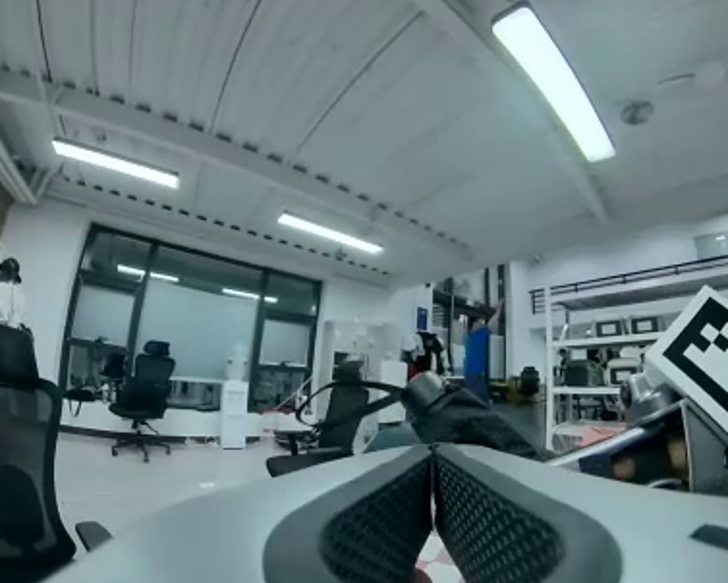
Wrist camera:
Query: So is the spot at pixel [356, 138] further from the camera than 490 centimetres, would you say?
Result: no
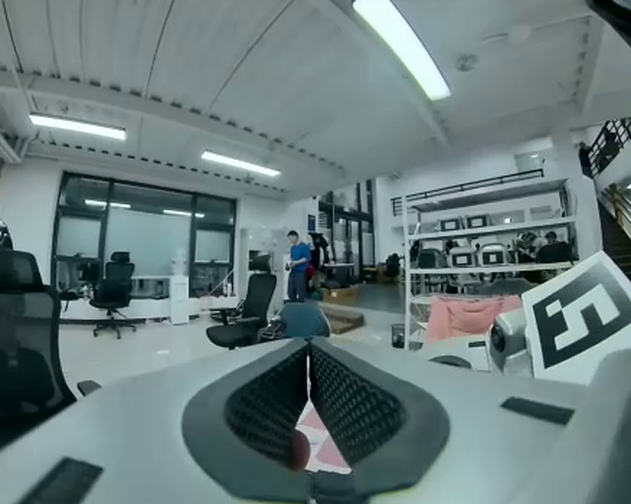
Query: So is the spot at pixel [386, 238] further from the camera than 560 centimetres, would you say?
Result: yes
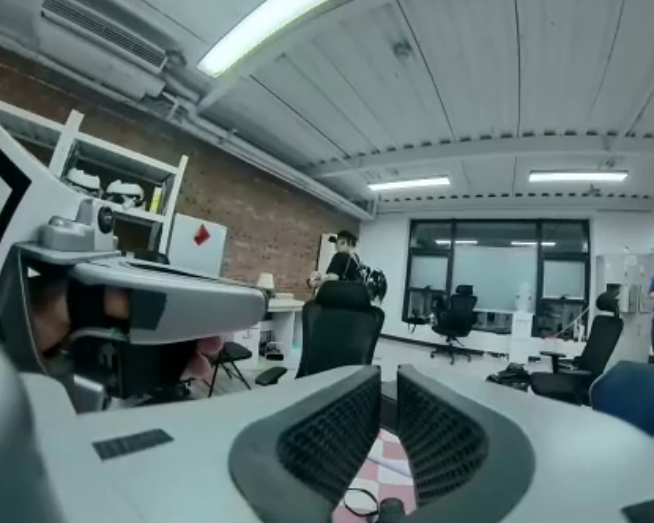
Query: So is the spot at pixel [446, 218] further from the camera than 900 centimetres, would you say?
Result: no
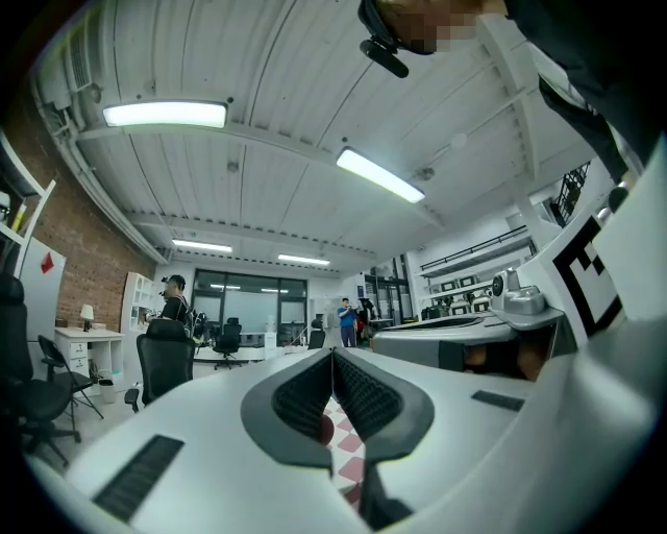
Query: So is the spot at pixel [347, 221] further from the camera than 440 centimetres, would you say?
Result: no
